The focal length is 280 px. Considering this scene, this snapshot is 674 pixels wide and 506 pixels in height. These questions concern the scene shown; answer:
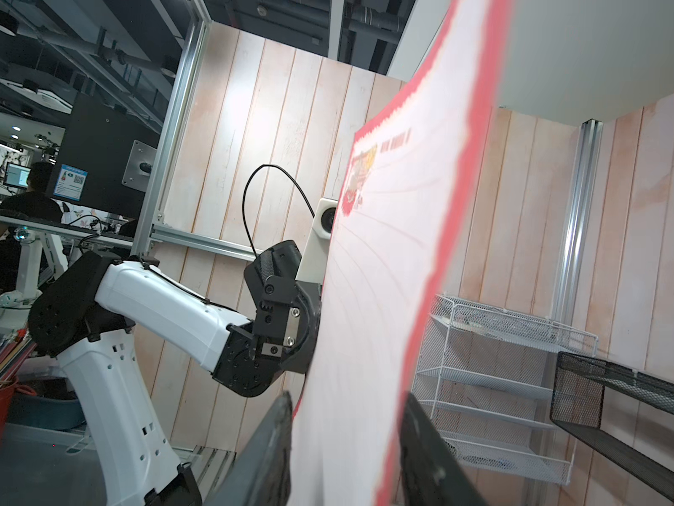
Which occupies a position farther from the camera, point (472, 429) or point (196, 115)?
point (196, 115)

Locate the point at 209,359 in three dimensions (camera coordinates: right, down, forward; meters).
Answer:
(-0.141, 0.111, 0.323)

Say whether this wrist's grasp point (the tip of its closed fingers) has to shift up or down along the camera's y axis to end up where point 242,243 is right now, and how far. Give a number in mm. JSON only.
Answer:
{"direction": "up", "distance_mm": 71}

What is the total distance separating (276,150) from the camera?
2.337ft

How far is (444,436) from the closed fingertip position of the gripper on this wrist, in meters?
0.633

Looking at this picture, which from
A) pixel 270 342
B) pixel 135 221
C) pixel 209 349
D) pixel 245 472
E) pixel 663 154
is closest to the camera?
pixel 245 472

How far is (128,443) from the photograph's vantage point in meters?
0.338

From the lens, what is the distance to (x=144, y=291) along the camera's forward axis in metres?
0.342

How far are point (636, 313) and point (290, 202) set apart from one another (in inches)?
31.08

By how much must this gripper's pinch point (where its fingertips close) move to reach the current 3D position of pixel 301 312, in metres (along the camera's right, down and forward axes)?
(-0.035, -0.001, 0.152)

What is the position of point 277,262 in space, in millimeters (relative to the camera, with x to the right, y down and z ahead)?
(-65, 10, 316)

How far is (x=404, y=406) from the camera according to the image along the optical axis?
0.242ft

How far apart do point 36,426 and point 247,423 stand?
40.2 cm

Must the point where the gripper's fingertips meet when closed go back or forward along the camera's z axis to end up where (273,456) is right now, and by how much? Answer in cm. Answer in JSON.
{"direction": "back", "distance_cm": 2.5}

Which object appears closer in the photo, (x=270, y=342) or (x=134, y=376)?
(x=270, y=342)

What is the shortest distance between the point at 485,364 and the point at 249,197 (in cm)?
68.6

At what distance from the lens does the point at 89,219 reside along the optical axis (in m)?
0.795

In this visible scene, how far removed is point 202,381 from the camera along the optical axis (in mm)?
668

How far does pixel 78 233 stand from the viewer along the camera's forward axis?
738mm

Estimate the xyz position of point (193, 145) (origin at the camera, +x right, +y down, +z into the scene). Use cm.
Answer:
(-34.7, -24.4, 70.0)

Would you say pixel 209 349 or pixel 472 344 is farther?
pixel 472 344

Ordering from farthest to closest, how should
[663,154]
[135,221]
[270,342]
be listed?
[135,221]
[663,154]
[270,342]

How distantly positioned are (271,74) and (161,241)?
46.8cm

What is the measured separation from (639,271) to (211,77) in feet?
3.487

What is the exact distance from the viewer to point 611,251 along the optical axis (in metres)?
0.639

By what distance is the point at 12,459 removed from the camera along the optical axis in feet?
1.688

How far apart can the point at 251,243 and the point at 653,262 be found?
2.772 ft
